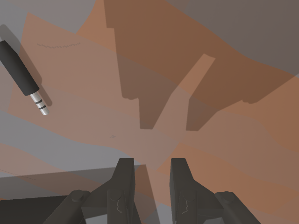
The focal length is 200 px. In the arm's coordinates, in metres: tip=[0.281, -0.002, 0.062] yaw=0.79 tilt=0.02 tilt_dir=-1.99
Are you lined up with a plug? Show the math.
Plug: at (20, 74)
Spot straight below the gripper: (153, 143)
Offset right in the picture: about -0.064 m
Offset up in the picture: about 0.048 m
Picture right, in the arm's axes = (cos(yaw), sin(yaw)) = (cos(0.79), sin(0.79)) = (0.704, 0.710)
Picture up, in the arm's axes = (-sin(yaw), cos(yaw)) = (-0.710, 0.704)
Move = offset right * picture right + offset up * picture up = -0.064 * (0.704, 0.710) + 0.048 * (-0.710, 0.704) = (-0.079, -0.012) m
Goal = tip + move = (0.281, -0.002) + (-0.079, -0.012) = (0.202, -0.014) m
Length of the move = sqrt((-0.079)^2 + (-0.012)^2) = 0.080 m
Lined up (within 0.02 m)? 0.080 >= 0.02, so no
